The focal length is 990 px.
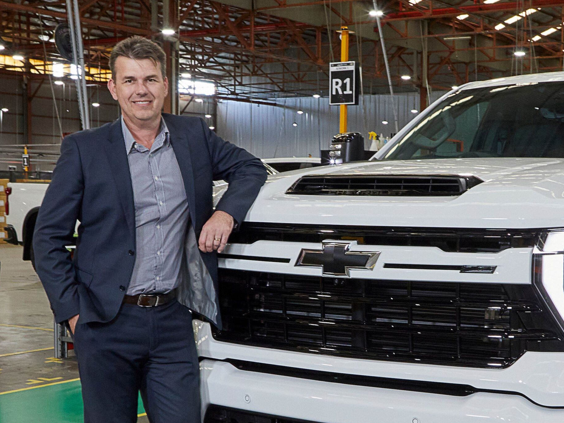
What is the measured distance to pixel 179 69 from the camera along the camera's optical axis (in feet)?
125

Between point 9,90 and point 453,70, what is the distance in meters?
19.3

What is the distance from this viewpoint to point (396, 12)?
31781 mm

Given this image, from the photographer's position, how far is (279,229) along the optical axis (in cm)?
338

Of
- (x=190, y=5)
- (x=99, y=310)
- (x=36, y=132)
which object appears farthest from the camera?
(x=36, y=132)

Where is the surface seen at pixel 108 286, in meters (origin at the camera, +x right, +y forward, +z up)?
(-0.56, 3.27, -0.25)

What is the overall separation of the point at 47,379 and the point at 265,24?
27938 millimetres

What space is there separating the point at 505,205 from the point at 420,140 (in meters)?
1.80

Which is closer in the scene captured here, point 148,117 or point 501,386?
point 501,386

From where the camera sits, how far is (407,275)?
3.02 metres

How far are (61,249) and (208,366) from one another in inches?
25.2

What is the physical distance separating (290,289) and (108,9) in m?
31.4

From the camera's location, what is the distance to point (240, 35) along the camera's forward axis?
3467cm

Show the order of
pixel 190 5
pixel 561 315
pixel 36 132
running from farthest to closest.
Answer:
pixel 36 132 → pixel 190 5 → pixel 561 315

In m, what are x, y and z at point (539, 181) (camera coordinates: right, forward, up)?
(0.82, 3.12, 0.10)

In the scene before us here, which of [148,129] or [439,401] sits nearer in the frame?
[439,401]

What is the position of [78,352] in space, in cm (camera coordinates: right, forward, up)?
(-68, 338, -48)

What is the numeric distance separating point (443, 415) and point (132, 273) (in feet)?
3.71

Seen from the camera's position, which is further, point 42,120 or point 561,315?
point 42,120

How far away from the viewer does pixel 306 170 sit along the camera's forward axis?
3.77 metres

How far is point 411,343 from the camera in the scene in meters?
3.04

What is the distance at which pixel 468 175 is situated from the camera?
3.30 meters

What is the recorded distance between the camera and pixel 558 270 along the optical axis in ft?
9.14
